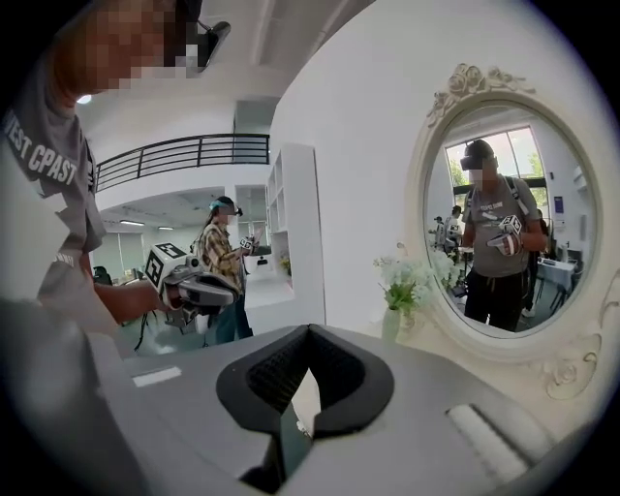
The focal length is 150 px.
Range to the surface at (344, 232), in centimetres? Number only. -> 81.1
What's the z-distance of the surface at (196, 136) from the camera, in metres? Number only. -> 2.230
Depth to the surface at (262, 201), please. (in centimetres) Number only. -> 399.2
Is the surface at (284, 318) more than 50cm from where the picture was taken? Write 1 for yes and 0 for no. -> 1
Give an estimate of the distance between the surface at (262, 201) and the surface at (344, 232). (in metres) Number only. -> 3.798
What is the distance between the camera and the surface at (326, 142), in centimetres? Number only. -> 83.7
